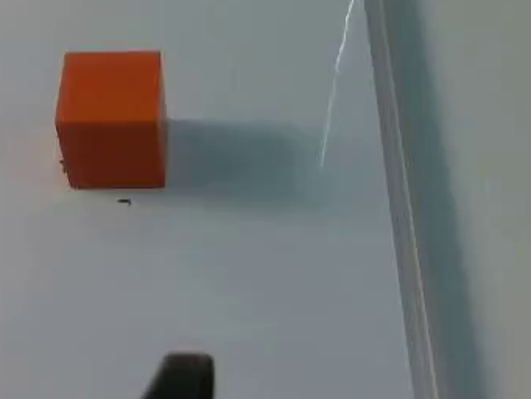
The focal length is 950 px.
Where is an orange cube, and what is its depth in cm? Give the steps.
Position in the image: (112, 102)
Edge pixels: (111, 53), (111, 187)
Apparent span = 187 - 53 = 134 px
Real span: about 6.8 cm
Depth = focal length * real span / apparent span = 950 * 6.8 / 134 = 48.2 cm
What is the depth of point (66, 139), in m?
0.451
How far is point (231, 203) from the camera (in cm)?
47.7
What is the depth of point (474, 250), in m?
0.463
